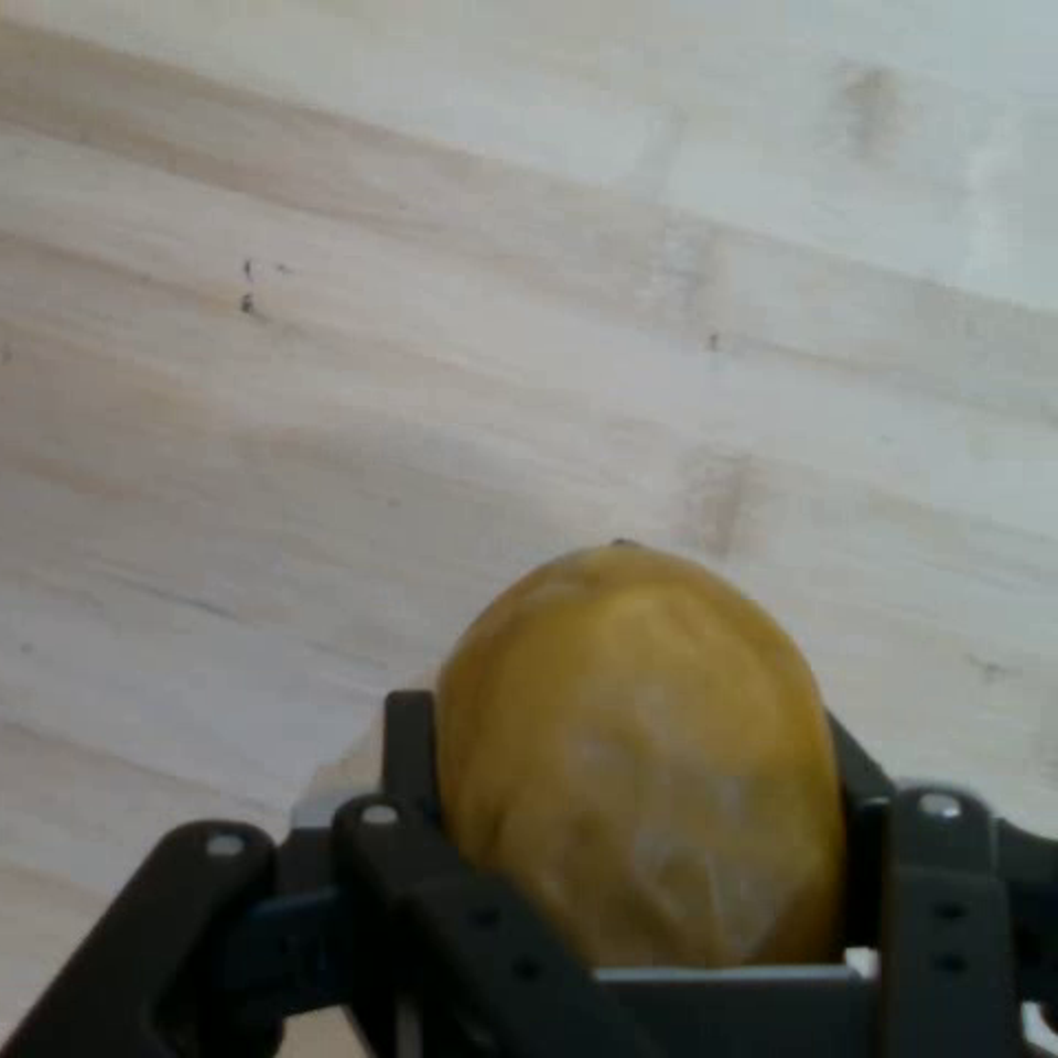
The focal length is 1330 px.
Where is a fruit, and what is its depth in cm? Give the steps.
Location: (642, 757)
Opposite edges: (437, 753), (834, 753)
Size in the image = 834 − 437 = 397 px
Physical size ≈ 4.4 cm
Depth = focal length × physical size ÷ size in the image = 1330 × 4.4 ÷ 397 = 14.7 cm
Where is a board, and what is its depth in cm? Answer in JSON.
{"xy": [375, 419], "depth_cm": 26.2}
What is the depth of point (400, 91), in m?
0.29
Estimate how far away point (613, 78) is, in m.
0.29
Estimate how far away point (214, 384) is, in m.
0.26
